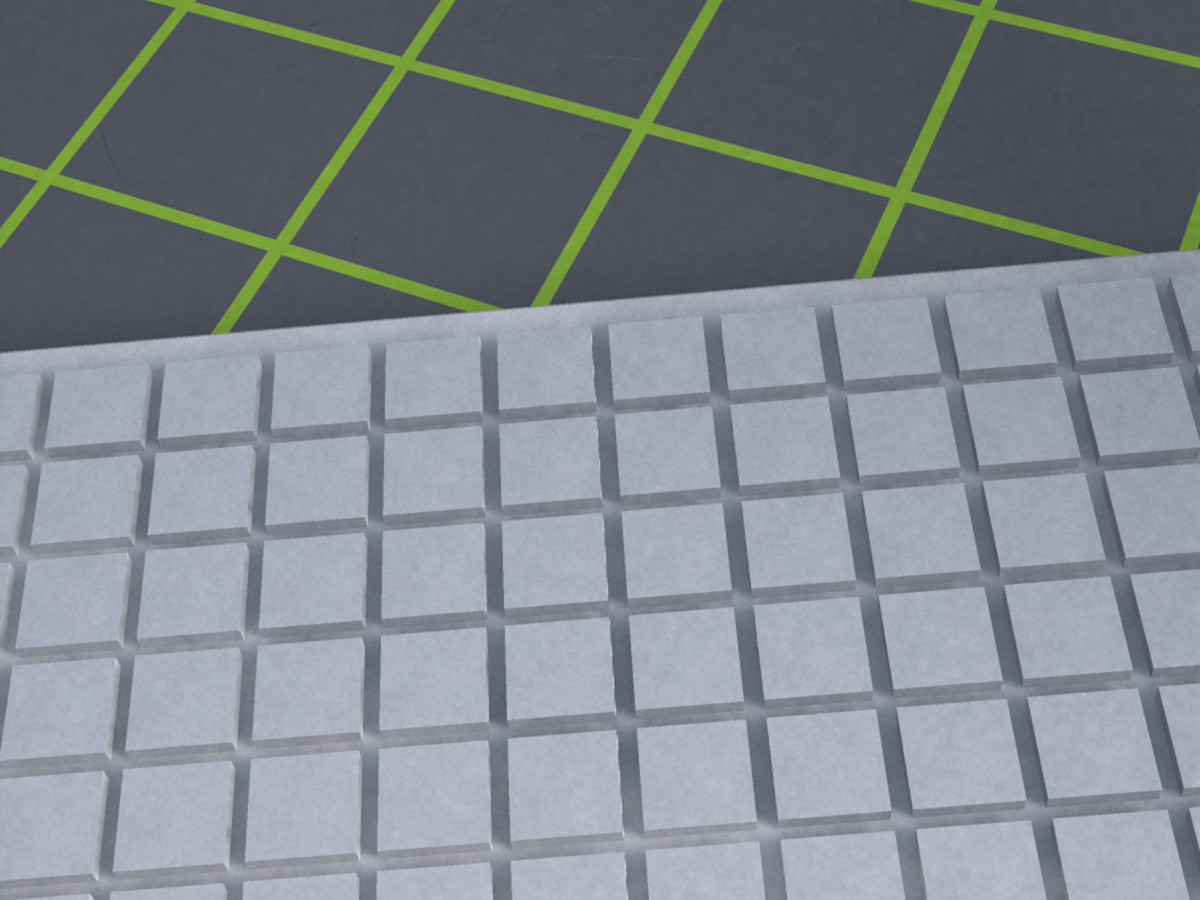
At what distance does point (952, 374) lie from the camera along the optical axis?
30.9 cm

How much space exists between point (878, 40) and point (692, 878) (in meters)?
0.19

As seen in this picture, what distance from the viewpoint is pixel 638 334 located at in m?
0.31

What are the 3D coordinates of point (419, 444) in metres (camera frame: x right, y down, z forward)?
(-0.030, -0.001, 0.304)

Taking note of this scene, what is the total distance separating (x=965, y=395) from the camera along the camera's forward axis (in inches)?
11.90

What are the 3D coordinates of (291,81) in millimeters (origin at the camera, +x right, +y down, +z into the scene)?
(-63, -75, 380)

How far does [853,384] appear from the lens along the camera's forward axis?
1.006 feet

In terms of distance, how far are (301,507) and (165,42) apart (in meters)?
0.14

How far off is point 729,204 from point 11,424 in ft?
0.45

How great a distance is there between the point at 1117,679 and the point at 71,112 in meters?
0.24

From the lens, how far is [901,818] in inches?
10.41

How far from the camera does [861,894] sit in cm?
25.5

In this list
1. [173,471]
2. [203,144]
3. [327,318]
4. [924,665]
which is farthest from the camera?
[203,144]

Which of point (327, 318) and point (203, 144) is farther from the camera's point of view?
point (203, 144)

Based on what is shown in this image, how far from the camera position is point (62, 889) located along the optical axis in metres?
0.27

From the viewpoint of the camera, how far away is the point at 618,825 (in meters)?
0.26

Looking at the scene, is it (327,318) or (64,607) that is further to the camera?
(327,318)

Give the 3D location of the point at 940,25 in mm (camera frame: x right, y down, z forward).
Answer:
(69, -86, 376)

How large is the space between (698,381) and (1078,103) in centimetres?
10.9

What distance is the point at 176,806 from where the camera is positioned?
0.887 ft

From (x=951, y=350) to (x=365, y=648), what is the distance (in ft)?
0.36

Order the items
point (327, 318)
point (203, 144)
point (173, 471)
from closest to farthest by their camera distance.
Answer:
point (173, 471) < point (327, 318) < point (203, 144)

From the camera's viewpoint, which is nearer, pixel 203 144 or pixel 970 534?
pixel 970 534
